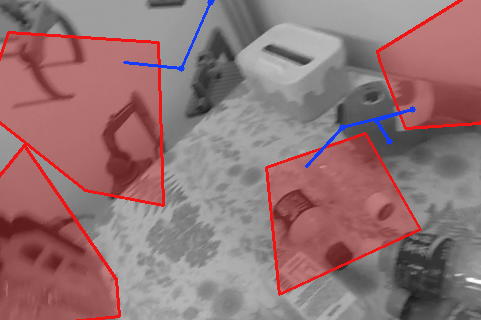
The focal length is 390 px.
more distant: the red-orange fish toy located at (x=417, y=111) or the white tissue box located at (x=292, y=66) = The white tissue box
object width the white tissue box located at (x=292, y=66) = 6.7 inches
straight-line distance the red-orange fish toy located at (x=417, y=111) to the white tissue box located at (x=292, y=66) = 9.1 inches
